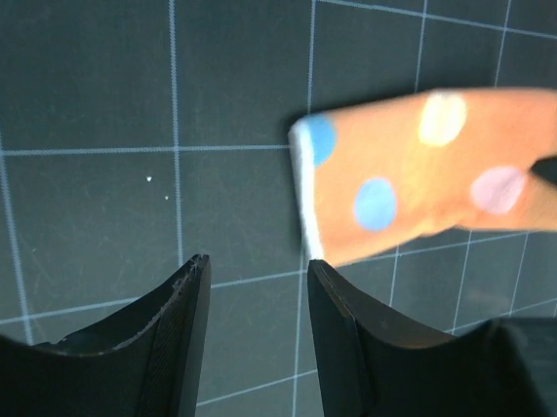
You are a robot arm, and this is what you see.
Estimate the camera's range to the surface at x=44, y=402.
42 millimeters
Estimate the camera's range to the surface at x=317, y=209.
302 millimeters
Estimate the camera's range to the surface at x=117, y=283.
267 millimeters
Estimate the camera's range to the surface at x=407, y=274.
395 millimeters
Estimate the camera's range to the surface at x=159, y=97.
253 millimeters
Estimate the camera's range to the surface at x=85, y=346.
65 millimeters
